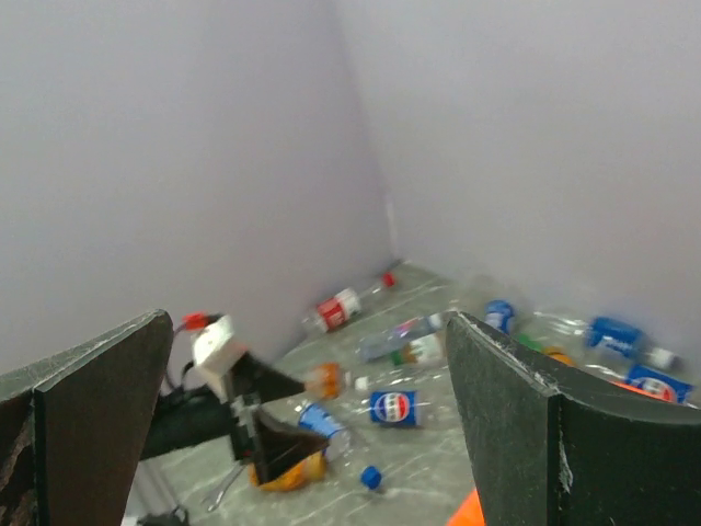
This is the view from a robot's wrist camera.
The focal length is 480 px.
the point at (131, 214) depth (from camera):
0.759 metres.
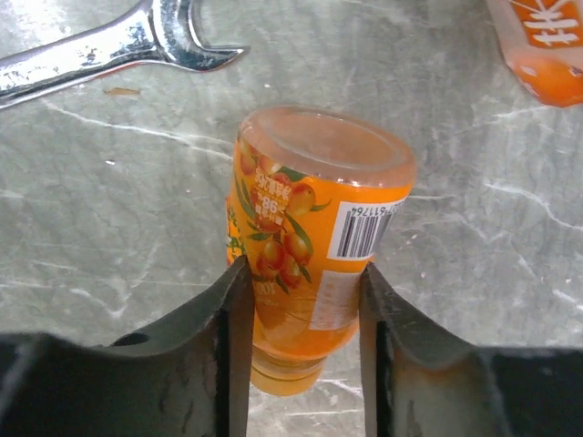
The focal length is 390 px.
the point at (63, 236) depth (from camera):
0.170 metres.
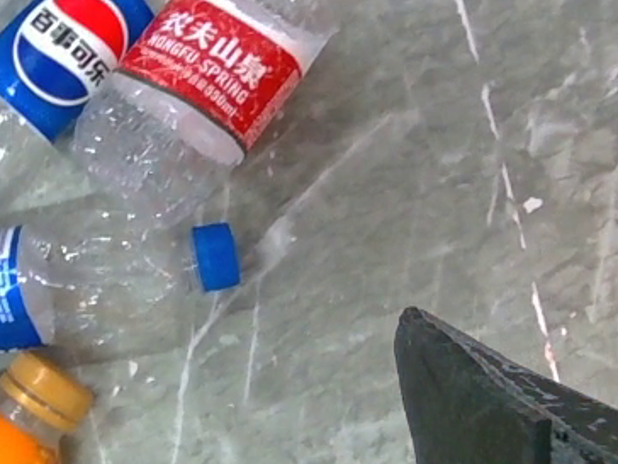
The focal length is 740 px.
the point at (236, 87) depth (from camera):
0.306 metres.
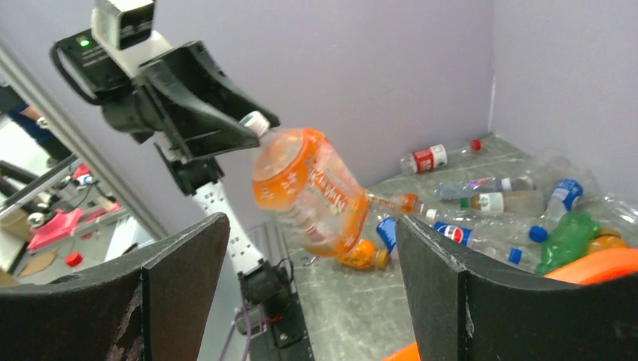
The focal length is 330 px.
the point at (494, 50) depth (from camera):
0.881 metres.
